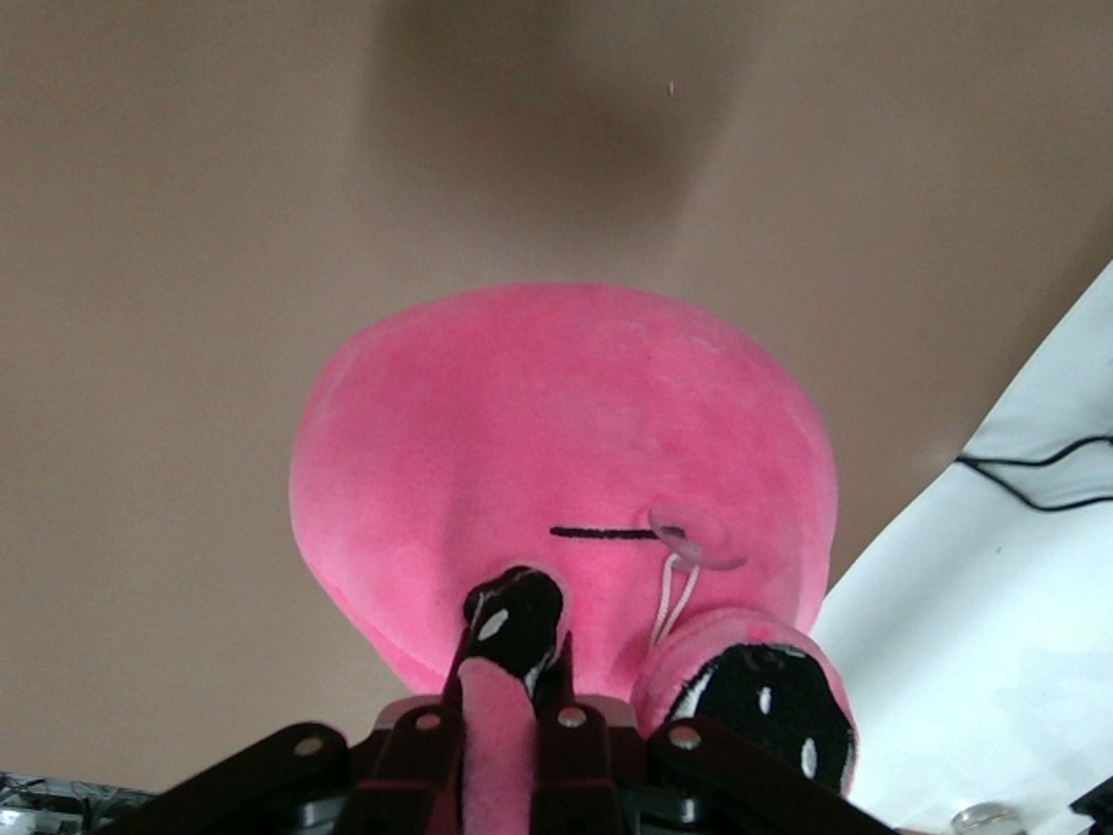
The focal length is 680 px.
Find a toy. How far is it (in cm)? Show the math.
Position in the image: (534, 461)
Edge pixels: (320, 583), (834, 516)
Apparent span = √((834 − 320)² + (583 − 516)²) = 518 px
Physical span ≈ 16.4 cm
Depth = focal length × physical span ÷ apparent span = 680 × 16.4 ÷ 518 = 21.5 cm
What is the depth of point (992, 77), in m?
0.413
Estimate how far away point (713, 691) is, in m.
0.157
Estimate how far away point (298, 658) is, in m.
0.682
